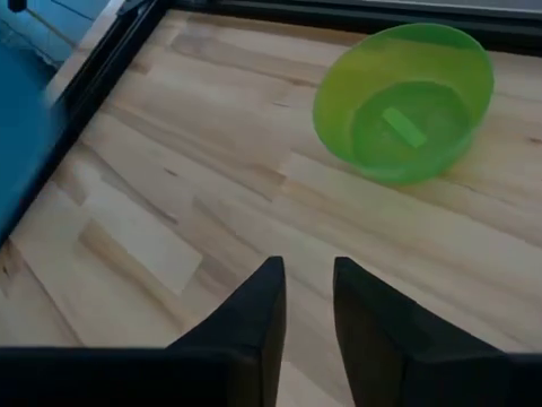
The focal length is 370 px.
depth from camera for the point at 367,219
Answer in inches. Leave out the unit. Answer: 10.7
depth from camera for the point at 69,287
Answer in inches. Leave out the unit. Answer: 15.4
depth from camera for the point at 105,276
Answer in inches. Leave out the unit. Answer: 14.7
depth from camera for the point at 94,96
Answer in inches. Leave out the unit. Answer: 19.8
